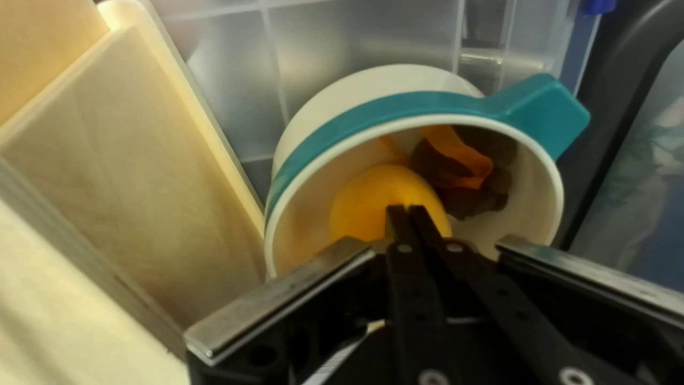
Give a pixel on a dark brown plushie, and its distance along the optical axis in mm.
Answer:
[467,200], 192 mm

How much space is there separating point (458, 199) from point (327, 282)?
0.107 m

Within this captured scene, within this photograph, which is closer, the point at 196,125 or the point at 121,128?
the point at 121,128

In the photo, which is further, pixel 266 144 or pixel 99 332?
pixel 266 144

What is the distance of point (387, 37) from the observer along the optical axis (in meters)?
0.176

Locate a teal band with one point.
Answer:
(406, 101)

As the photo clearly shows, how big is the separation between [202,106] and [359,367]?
0.429 feet

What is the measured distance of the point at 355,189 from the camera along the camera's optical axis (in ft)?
0.598

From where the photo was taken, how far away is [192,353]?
0.083 m

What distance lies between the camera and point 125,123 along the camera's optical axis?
12.5cm

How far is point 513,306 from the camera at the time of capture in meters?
0.094

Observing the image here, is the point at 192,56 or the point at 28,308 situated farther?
the point at 192,56

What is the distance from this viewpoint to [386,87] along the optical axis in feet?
0.516

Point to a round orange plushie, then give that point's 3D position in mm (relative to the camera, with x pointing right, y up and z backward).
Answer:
(363,198), at (10, -3, -178)

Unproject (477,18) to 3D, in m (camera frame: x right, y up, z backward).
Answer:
(0.061, 0.078, -0.175)

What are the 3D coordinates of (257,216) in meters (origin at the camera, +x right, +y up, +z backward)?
(-0.045, -0.013, -0.210)

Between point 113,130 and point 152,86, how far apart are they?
36mm

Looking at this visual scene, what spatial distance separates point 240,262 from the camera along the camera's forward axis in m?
0.177

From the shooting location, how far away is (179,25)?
6.42 inches

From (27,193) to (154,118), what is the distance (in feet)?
0.238
